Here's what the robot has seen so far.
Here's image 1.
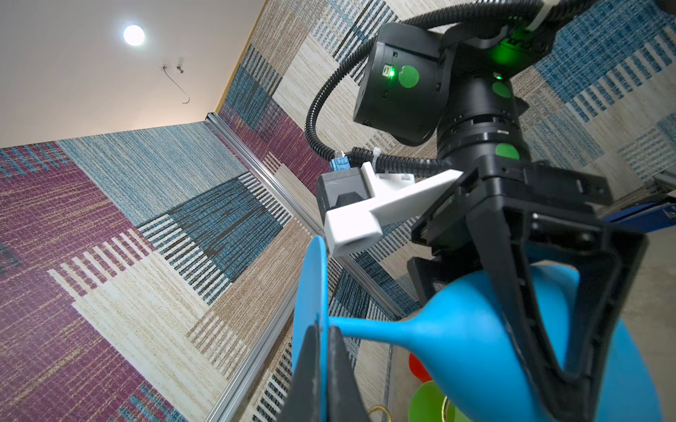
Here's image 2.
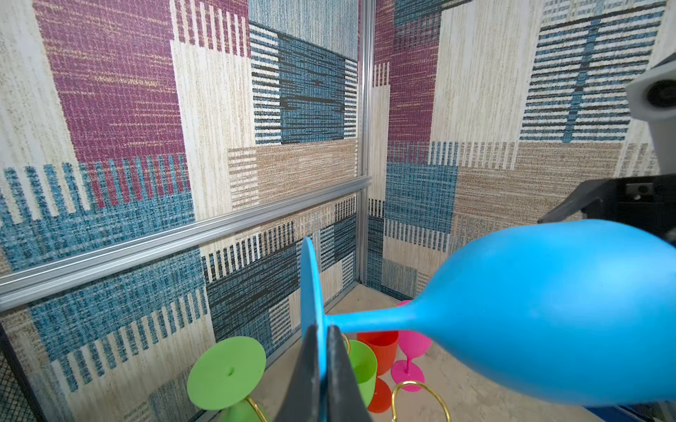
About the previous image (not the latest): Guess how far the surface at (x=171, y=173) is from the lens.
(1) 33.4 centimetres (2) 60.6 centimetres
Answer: 2
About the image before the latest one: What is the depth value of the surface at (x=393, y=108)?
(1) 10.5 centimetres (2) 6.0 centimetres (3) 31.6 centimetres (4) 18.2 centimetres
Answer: 4
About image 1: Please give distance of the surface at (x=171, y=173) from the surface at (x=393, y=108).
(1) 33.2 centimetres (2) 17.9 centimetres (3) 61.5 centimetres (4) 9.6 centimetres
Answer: 3
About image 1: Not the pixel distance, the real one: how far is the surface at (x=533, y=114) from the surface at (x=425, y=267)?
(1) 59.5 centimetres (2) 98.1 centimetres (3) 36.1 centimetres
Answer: 1
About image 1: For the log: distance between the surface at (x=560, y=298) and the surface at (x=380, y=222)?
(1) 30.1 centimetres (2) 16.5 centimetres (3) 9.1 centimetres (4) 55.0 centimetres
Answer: 3
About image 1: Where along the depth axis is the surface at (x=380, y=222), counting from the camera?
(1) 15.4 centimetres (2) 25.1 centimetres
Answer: 1
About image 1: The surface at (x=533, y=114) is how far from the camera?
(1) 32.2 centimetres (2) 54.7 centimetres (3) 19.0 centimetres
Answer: 2
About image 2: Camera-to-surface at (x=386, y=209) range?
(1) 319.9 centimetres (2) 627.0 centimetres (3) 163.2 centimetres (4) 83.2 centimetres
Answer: 4
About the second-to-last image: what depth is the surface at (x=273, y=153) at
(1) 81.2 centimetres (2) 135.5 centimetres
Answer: 1
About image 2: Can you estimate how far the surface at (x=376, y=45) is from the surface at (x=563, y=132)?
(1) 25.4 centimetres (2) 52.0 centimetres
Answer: 2
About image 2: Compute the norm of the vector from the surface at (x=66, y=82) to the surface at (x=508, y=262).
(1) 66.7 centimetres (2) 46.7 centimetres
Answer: 2
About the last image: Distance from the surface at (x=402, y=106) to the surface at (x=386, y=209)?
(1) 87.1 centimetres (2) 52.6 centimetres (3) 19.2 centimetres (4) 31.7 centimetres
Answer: 4
